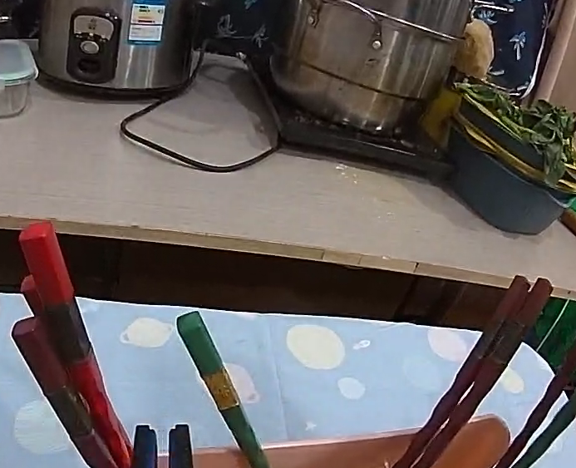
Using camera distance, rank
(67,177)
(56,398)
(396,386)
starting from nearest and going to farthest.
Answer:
(56,398) → (396,386) → (67,177)

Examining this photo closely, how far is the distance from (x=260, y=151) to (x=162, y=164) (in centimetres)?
15.0

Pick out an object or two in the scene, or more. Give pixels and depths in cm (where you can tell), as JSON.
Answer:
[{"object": "tall steel steamer pot", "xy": [377, 24], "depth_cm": 61.4}, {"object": "pink utensil basket", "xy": [452, 456]}, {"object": "grey counter", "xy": [78, 165], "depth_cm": 53.2}, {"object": "rice cooker", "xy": [121, 15], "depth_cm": 62.3}]

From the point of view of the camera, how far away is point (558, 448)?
430 mm

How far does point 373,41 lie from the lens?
628mm

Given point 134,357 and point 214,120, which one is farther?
point 214,120

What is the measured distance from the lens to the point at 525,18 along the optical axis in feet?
3.067

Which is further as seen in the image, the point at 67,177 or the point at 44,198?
the point at 67,177

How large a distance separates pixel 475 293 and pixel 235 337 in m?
0.508

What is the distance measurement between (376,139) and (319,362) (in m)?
0.395

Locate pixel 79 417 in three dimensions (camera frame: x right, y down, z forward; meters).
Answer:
(-0.056, 0.050, 0.124)

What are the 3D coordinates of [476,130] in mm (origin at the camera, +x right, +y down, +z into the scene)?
(278, -153, 698)

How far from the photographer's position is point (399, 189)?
71.7 cm

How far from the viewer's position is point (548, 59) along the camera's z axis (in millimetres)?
970

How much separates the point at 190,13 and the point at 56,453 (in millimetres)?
626

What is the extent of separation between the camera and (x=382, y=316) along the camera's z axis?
788 millimetres

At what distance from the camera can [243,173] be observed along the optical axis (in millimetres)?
614

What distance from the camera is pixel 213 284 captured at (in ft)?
1.910
